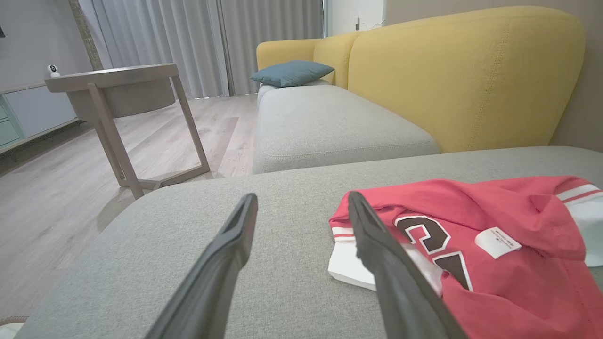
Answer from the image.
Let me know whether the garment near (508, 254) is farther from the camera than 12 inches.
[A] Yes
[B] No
[B] No
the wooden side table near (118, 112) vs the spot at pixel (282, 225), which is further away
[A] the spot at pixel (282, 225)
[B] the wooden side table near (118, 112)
[B] the wooden side table near (118, 112)
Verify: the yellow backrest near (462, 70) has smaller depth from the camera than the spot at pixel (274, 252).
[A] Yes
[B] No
[B] No
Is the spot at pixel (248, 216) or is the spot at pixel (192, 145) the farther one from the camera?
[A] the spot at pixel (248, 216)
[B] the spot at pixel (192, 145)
[B] the spot at pixel (192, 145)
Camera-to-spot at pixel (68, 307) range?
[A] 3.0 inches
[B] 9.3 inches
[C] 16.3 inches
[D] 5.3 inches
[B] 9.3 inches
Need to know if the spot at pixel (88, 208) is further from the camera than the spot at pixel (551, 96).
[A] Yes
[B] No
[A] Yes
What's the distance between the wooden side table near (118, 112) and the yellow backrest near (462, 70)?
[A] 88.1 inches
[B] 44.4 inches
[B] 44.4 inches
